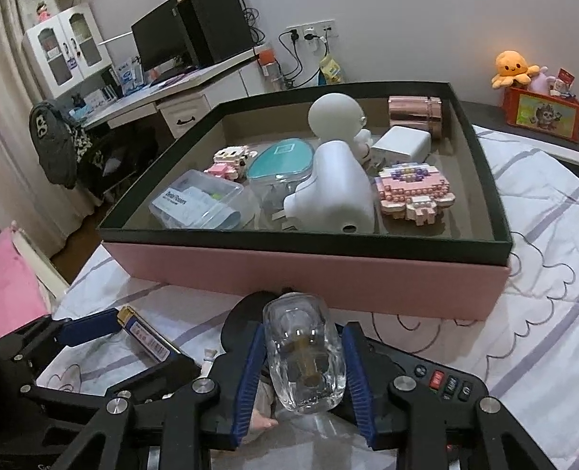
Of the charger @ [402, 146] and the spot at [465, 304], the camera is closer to the spot at [465, 304].
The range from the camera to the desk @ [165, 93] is one hundred seven centimetres.
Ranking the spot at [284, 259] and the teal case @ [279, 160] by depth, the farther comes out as the teal case @ [279, 160].
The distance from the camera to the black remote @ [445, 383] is eleven centimetres.
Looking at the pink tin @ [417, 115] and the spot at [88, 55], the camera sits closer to the pink tin @ [417, 115].
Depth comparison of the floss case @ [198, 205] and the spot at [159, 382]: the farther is the floss case @ [198, 205].
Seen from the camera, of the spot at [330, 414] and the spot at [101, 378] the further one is the spot at [101, 378].
